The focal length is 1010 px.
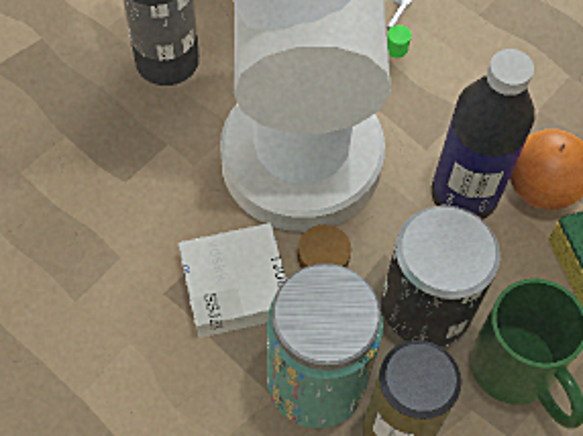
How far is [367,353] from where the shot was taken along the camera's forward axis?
66.8 centimetres

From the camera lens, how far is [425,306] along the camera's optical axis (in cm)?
73.7

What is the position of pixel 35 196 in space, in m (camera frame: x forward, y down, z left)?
(0.863, -0.019, 0.223)

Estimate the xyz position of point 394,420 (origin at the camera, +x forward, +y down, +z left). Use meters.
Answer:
(0.672, 0.134, -0.068)

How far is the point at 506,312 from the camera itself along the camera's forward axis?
0.79 meters

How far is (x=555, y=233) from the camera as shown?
0.84 meters

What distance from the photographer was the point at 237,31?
693 mm

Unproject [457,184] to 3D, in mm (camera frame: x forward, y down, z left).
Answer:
(814, -27, -132)

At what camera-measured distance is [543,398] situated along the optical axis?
2.519 ft

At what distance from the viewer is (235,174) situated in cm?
83.7

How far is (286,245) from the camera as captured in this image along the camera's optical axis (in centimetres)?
84.7

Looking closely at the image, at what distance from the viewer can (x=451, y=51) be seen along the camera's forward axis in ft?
3.09
